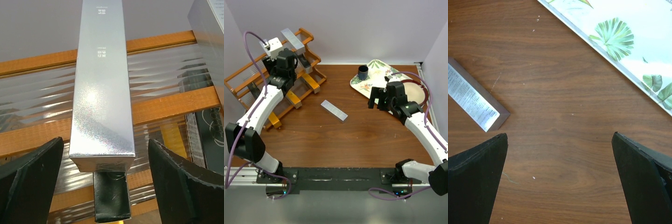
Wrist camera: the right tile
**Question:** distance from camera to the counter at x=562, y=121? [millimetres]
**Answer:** 325 mm

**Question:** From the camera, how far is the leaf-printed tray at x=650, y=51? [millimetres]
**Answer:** 284 mm

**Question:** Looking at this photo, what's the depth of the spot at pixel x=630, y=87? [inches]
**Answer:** 11.7 in

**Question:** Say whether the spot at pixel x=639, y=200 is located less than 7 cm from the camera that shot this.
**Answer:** no

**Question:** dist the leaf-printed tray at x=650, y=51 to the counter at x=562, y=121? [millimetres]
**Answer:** 181 mm

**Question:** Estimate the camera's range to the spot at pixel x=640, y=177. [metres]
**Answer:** 0.097 m

